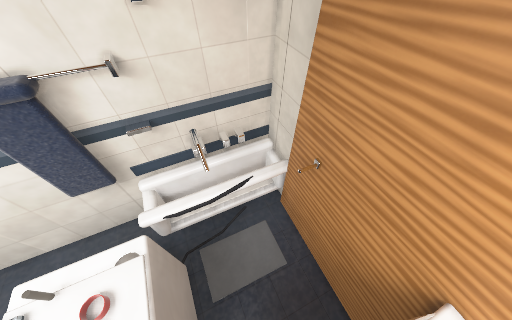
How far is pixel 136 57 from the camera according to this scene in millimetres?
1060

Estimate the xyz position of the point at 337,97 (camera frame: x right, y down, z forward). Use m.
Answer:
(0.374, -0.286, 0.893)

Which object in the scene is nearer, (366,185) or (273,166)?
(366,185)

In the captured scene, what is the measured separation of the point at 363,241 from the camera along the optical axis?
3.478ft

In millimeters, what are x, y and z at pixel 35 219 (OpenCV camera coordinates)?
(-1725, 466, 1525)

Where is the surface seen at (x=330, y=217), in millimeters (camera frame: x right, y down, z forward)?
(494, 381, 1293)

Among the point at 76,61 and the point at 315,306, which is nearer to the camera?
the point at 76,61

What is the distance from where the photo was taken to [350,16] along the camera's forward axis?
70.9cm

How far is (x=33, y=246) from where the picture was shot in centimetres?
171.6

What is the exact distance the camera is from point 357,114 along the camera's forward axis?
0.822 meters

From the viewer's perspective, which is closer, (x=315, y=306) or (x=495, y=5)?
(x=495, y=5)

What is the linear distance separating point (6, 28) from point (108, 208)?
141.8 cm

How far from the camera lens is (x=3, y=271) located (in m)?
1.737

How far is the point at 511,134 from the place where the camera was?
44.7cm

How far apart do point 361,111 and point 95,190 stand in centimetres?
194.3

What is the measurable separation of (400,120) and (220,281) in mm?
1750

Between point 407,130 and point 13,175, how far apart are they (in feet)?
6.952

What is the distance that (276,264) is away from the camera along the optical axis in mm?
1764

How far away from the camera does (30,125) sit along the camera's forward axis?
97.4cm

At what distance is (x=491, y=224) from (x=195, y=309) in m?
1.847

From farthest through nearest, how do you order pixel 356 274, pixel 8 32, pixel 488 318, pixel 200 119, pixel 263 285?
pixel 263 285
pixel 200 119
pixel 356 274
pixel 8 32
pixel 488 318

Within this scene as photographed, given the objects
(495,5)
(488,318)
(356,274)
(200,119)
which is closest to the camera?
(495,5)

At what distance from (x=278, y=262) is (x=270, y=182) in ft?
2.423
